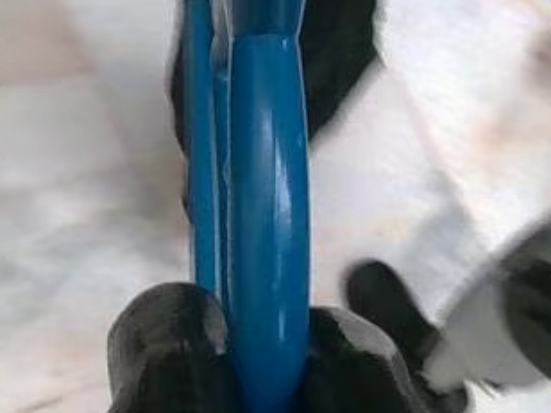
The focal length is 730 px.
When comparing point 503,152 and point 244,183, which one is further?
point 503,152

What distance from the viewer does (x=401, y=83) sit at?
0.877 m

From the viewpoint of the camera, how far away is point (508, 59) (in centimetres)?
92.2

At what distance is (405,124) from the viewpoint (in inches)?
34.02

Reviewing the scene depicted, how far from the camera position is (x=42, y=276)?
2.324 ft

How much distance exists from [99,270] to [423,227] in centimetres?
36.2

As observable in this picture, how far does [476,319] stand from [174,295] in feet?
1.300

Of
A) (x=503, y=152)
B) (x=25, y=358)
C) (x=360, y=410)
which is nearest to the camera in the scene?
(x=360, y=410)

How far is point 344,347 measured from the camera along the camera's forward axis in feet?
0.252

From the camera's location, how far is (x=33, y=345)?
0.679 metres

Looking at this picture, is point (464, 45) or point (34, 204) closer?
point (34, 204)

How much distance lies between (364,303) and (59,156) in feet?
1.185

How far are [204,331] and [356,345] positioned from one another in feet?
0.055

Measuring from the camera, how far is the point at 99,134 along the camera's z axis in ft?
2.579

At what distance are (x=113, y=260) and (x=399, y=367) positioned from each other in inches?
26.87

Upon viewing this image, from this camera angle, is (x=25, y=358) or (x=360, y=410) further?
(x=25, y=358)

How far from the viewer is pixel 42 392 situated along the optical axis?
66.7cm

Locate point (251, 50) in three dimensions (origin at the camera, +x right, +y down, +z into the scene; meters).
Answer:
(-0.003, -0.018, 0.084)

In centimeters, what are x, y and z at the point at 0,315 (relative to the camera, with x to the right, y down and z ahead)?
(-27.3, 10.9, 68.3)

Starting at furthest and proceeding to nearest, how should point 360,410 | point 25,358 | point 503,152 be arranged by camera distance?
point 503,152, point 25,358, point 360,410

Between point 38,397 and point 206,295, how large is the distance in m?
0.642

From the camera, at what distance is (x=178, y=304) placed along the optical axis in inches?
3.33

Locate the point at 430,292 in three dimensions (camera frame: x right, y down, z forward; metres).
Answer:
(0.166, 0.096, 0.808)
